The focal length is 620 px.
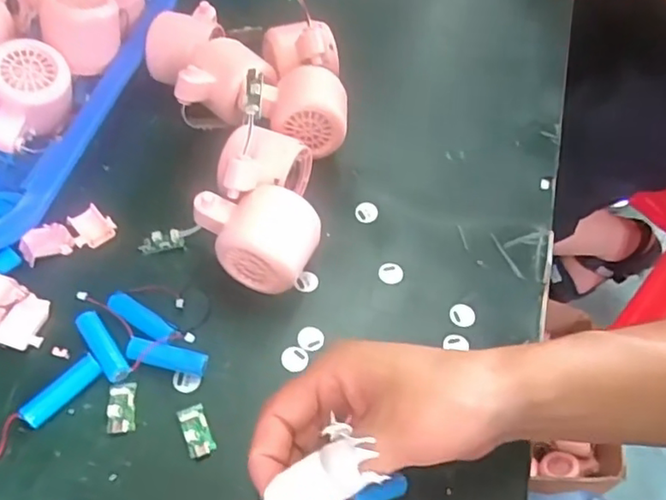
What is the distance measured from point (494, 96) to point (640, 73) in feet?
0.97

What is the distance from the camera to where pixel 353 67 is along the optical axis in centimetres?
58.0

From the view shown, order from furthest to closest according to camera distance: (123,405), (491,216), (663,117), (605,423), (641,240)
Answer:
(641,240) > (663,117) > (491,216) > (123,405) > (605,423)

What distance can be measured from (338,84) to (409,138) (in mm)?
82

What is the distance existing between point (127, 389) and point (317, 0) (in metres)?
0.43

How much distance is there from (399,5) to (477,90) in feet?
0.48

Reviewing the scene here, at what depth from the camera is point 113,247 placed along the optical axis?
0.43 metres

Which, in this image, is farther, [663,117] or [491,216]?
[663,117]

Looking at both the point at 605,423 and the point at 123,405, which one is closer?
the point at 605,423

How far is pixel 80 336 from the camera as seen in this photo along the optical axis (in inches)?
15.17

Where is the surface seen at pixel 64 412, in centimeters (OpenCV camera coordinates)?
(-15.7, 9.5, 36.3)

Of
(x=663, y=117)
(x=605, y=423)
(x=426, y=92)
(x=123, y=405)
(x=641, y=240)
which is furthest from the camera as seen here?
(x=641, y=240)

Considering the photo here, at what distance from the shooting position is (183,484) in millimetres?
344

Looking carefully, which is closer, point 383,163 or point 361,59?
point 383,163

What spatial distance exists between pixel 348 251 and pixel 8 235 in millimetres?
225

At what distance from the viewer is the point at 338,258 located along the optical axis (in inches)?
17.46

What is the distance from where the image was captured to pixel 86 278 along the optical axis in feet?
1.36

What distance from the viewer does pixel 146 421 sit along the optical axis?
1.192ft

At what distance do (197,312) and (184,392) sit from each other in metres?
0.05

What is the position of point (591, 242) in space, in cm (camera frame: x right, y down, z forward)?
(38.2, -1.1, 91.9)

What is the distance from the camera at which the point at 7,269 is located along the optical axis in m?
0.41

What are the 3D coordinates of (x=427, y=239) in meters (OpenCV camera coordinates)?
(0.069, -0.008, 0.455)

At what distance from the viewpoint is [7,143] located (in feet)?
1.44
